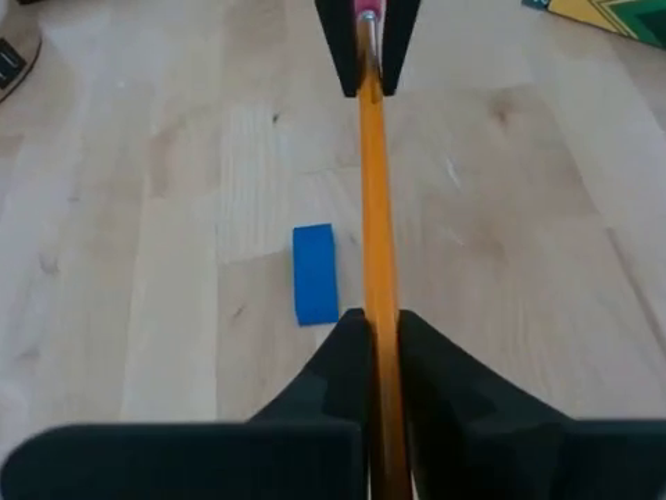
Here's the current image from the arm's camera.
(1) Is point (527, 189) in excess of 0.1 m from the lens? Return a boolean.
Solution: True
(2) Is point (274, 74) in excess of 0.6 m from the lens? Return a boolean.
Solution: False
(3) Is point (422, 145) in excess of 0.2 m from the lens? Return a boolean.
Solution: True
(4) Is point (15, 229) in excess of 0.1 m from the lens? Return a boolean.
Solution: True
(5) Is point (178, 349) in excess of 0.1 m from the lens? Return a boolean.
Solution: True
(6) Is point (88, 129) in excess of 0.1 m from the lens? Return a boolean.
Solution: True
